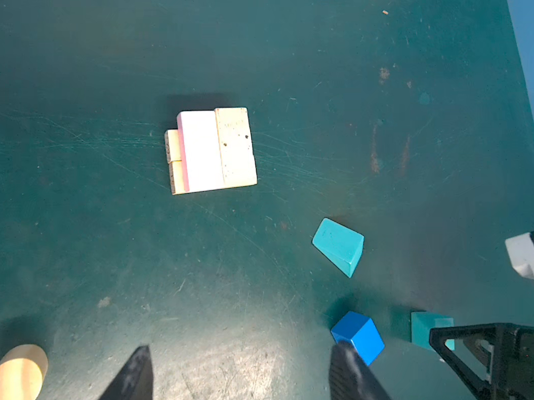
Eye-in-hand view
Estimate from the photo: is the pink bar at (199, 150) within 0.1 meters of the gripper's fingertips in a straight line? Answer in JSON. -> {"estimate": false}
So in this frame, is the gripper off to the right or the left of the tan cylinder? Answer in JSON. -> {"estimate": "right"}
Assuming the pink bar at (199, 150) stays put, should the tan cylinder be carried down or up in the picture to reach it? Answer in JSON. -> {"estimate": "up"}
